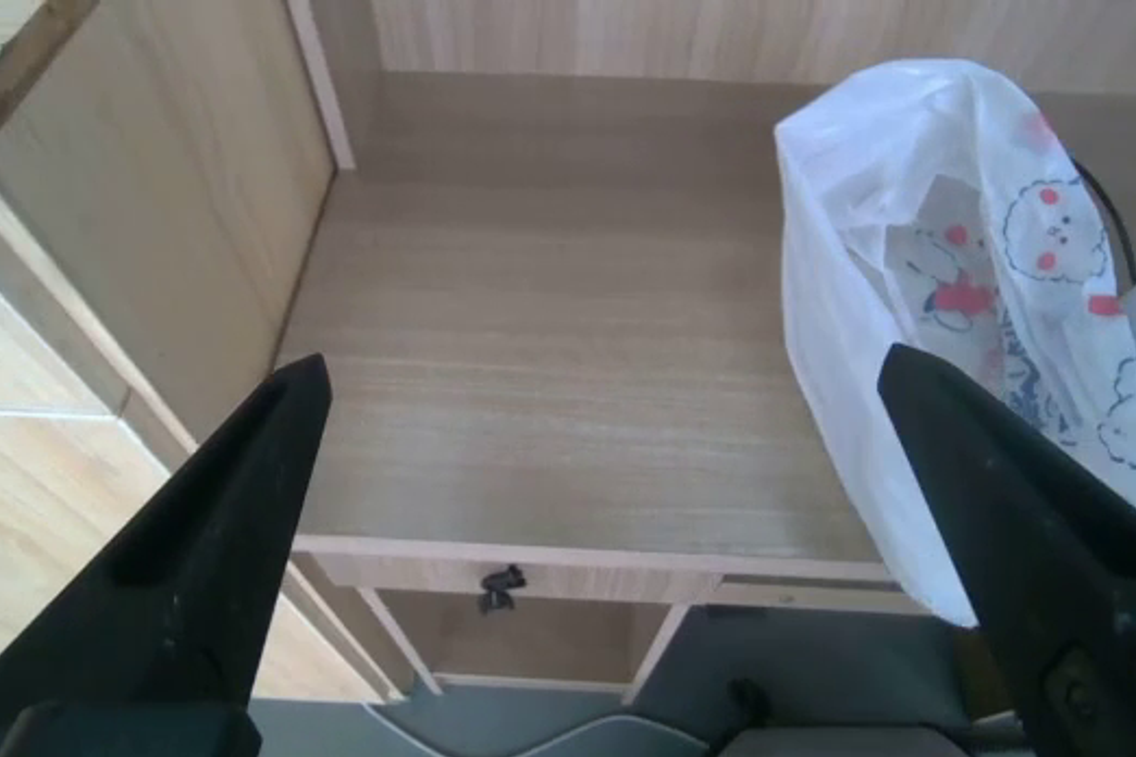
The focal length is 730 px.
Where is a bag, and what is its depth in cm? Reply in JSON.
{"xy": [949, 257], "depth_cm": 54.1}
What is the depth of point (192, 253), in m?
0.393
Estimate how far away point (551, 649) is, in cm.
95.6
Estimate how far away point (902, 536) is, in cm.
38.3
